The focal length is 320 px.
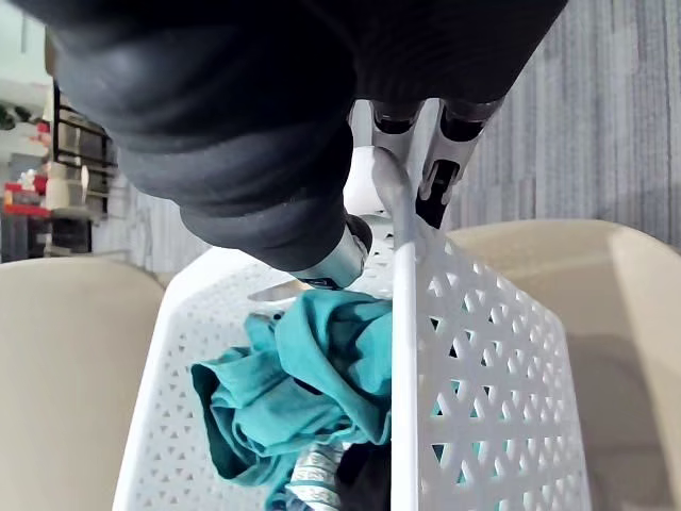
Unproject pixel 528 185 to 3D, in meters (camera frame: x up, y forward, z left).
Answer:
(0.161, 0.620, -0.376)

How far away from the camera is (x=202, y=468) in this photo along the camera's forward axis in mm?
229

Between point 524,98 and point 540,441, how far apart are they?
68.7cm

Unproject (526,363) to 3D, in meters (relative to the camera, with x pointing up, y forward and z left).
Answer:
(-0.044, 0.151, -0.091)

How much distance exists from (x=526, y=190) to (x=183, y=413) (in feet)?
2.21

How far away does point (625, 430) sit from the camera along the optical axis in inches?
7.39

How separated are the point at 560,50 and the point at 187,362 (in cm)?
77.1

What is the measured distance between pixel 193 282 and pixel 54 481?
265 mm

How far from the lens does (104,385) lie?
1.059 ft

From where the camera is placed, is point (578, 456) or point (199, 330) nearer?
point (578, 456)

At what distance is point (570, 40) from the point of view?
0.56 metres

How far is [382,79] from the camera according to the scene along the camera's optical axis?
0.07m

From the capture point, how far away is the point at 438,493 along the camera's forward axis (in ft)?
0.29

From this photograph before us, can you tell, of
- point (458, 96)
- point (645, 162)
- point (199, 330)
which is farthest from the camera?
point (645, 162)

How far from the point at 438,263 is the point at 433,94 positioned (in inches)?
2.06

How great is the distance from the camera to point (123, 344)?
33.1cm

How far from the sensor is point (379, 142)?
133 millimetres

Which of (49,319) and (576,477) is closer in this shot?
(576,477)

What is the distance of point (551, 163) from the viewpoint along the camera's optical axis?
0.59 meters

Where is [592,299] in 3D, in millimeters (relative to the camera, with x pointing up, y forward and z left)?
(-19, 198, -159)

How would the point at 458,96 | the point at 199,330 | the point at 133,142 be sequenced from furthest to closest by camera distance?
the point at 199,330, the point at 458,96, the point at 133,142

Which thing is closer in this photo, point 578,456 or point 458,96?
point 458,96

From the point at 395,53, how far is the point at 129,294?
0.36 m
